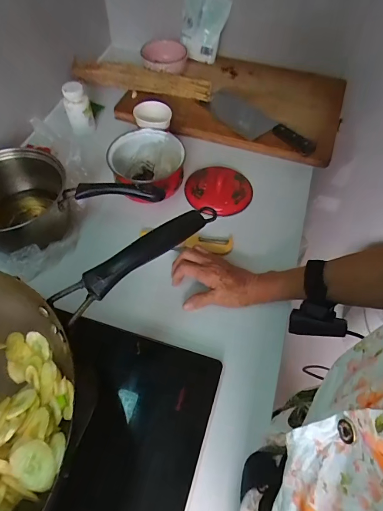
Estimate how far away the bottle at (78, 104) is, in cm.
69.8
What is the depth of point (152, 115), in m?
0.657
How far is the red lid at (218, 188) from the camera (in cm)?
64.3
